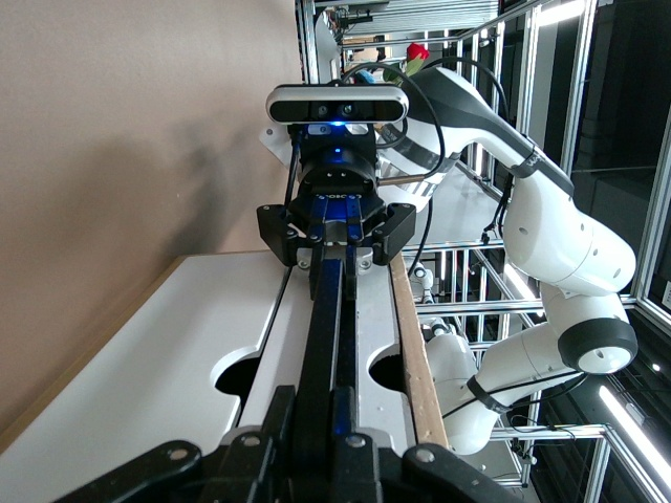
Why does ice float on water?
Ice floats because it is less dense than liquid water.

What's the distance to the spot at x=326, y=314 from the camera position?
about 19.5 centimeters

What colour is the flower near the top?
Red

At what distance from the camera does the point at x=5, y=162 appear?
about 20.5 centimeters

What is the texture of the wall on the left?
It looks smooth and plain, with a soft shadow on it.

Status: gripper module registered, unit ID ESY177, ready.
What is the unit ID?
ESY177

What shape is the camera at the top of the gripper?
A long bar with rounded ends

